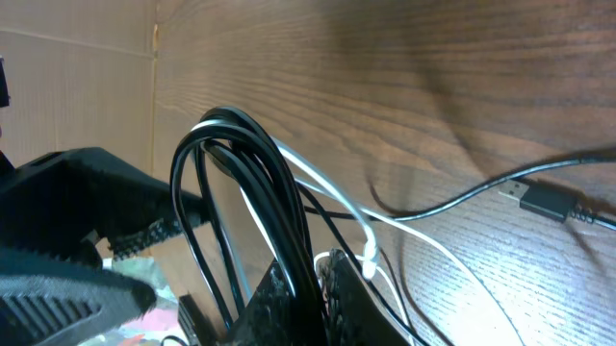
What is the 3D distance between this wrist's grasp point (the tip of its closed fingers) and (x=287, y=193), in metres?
0.03

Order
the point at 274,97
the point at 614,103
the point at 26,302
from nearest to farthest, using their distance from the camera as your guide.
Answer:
the point at 26,302 < the point at 614,103 < the point at 274,97

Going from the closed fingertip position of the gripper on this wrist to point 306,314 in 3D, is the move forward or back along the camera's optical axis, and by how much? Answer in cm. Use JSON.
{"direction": "back", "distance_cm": 3.0}

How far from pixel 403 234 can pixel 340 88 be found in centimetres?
14.6

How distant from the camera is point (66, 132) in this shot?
0.78 meters

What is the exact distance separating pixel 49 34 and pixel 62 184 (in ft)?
2.62

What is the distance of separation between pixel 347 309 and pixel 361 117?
23.3 centimetres

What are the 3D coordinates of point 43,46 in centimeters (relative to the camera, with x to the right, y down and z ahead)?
(-60.6, -29.0, 71.7)

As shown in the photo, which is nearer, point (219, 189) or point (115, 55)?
point (219, 189)

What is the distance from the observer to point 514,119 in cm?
18.5

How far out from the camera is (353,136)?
0.29 m

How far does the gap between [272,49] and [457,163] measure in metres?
0.27

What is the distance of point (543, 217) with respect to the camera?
0.17m

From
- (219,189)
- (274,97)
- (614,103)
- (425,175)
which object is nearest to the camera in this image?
(614,103)

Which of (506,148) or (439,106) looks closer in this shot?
(506,148)

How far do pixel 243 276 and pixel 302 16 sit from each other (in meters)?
0.36

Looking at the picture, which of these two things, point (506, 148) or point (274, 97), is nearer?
point (506, 148)

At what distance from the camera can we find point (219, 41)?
515mm

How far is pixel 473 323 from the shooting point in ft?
0.68

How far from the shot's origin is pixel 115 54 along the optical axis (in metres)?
0.80

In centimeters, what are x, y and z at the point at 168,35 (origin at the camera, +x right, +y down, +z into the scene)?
(-32.7, -32.8, 74.5)

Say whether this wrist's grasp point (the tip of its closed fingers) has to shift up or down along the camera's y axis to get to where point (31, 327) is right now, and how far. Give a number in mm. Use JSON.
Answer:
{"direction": "down", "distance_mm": 24}

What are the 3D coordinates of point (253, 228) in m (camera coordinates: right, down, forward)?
(-0.072, 0.080, 0.439)

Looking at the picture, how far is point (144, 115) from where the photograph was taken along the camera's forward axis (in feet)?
2.87

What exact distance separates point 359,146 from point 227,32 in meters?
0.34

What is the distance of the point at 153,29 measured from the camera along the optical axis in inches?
33.04

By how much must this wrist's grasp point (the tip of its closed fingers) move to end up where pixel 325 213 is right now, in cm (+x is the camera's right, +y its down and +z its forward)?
(2.1, 0.8, 22.2)
